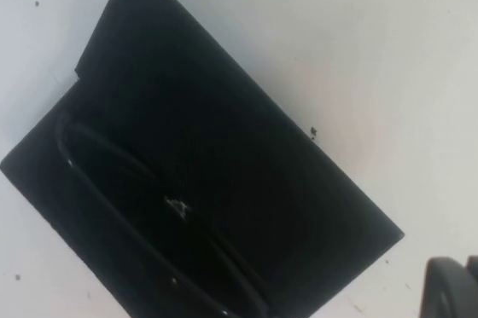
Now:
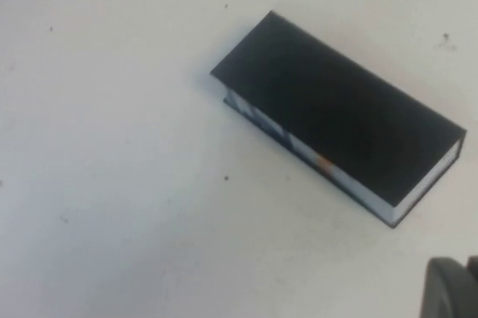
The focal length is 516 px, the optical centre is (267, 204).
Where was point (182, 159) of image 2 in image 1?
out of view
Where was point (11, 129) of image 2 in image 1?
out of view
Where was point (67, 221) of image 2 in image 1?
out of view
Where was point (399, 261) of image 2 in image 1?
out of view
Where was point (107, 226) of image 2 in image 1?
out of view
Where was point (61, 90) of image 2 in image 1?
out of view
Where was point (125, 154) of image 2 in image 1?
out of view
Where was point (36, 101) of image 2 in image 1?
out of view
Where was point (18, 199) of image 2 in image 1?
out of view
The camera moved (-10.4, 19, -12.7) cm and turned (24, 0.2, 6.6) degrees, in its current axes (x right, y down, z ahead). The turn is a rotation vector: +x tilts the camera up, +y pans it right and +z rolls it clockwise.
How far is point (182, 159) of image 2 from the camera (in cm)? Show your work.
In image 1: out of view, so can't triangulate
Estimated depth ≈ 42.0 cm
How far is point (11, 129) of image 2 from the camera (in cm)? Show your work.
In image 1: out of view, so can't triangulate
Estimated depth ≈ 47.7 cm
